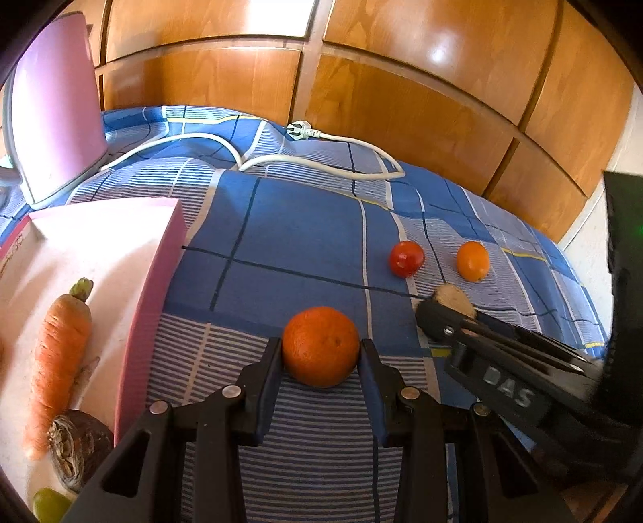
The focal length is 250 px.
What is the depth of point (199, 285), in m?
0.14
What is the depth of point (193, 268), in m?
0.14
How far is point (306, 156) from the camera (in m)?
0.26
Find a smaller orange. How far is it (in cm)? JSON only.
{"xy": [472, 260], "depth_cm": 18.9}
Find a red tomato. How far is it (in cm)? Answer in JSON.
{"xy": [405, 260], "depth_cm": 17.1}
